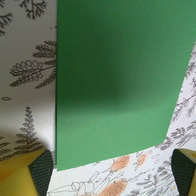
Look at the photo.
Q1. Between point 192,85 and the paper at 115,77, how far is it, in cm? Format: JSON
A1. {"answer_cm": 8.8}

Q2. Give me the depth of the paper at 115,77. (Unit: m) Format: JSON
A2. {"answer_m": 0.096}

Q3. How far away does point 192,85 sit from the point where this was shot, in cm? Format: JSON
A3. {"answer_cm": 14.0}

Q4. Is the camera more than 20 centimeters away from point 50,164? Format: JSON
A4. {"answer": false}

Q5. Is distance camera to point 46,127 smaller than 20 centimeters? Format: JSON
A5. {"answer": true}

